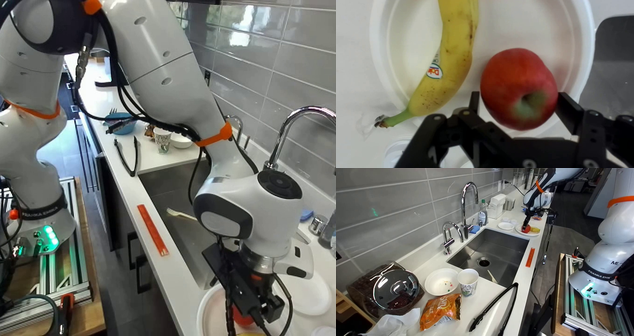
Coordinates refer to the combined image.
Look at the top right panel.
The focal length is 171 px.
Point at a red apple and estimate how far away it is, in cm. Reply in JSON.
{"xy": [515, 70], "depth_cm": 13.6}
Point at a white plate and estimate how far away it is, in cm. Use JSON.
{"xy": [522, 26], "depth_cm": 17.1}
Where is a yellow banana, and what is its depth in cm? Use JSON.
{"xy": [457, 51], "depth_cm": 15.7}
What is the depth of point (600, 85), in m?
0.218
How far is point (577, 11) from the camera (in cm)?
15.4
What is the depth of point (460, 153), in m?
0.249
